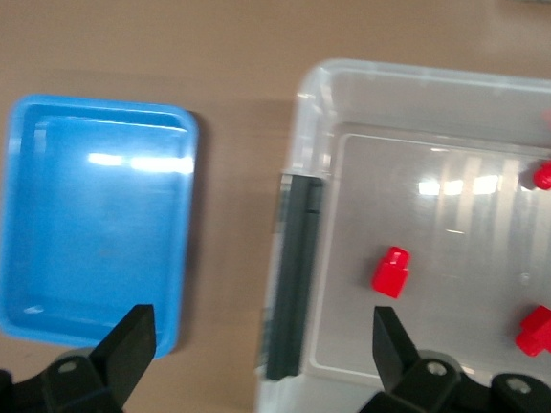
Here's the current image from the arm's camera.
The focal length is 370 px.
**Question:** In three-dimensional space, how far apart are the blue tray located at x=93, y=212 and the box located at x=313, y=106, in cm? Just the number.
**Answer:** 36.9

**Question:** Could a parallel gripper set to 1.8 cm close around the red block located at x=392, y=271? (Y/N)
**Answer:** N

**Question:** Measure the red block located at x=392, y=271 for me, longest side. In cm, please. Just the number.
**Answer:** 5.8

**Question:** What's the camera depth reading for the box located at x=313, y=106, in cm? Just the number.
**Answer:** 31.9

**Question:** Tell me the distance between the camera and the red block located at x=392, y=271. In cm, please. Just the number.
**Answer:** 43.9

